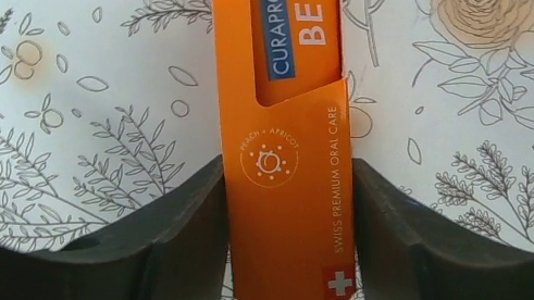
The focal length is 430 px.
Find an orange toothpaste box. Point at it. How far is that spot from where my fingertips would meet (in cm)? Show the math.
Where the fingertips would meet: pixel (290, 167), depth ~ 14.9 cm
Orange toothpaste box: pixel (282, 58), depth ~ 12.4 cm
Ahead = object depth - fingertip depth = 12.4 - 14.9 = -2.5 cm
Right of the fingertips ~ -0.2 cm
Down from the fingertips ~ -3.5 cm
Total distance = sqrt(ahead**2 + right**2 + down**2) = sqrt((-2.5)**2 + (-0.2)**2 + (-3.5)**2) = 4.3 cm
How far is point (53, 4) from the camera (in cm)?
14.7
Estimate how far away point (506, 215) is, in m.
0.156
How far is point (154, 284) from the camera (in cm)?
6.7
